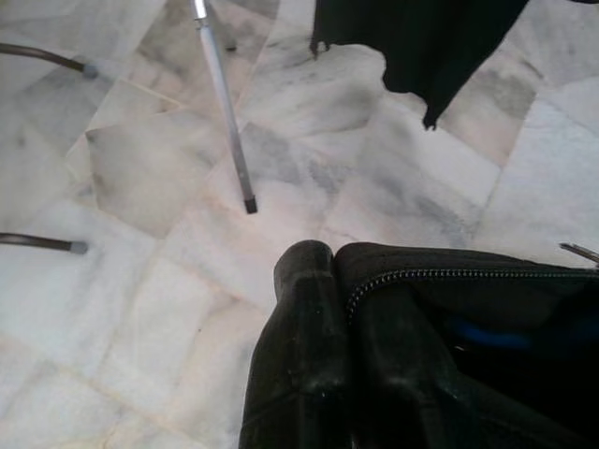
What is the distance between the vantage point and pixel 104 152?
85.9 centimetres

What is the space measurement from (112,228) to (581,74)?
1.15m

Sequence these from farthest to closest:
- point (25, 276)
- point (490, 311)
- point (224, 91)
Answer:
1. point (25, 276)
2. point (224, 91)
3. point (490, 311)

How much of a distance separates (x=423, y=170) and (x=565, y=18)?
0.61 meters

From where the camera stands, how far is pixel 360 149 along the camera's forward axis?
85.5cm

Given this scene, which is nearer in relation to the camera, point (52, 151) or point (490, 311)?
point (490, 311)

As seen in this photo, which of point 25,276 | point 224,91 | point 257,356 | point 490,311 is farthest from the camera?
point 25,276

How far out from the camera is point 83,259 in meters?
0.77

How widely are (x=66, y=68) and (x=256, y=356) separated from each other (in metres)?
1.12

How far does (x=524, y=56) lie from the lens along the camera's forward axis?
3.098 ft

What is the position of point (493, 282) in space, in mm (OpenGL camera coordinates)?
(42, -13, -84)

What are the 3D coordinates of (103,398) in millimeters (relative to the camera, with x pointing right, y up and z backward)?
(-354, -309, -675)

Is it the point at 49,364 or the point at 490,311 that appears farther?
the point at 49,364

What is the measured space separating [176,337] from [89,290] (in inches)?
8.03

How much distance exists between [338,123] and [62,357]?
2.410 ft

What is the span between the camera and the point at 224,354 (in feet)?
2.29

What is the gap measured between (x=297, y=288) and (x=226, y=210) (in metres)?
0.75

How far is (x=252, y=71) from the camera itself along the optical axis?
93.4cm

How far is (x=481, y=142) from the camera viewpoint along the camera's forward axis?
0.86m

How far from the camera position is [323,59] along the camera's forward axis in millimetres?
946

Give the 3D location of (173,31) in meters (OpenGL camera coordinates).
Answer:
(-0.334, 0.504, -0.981)

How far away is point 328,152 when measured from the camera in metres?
0.85

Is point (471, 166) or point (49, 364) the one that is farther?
point (471, 166)
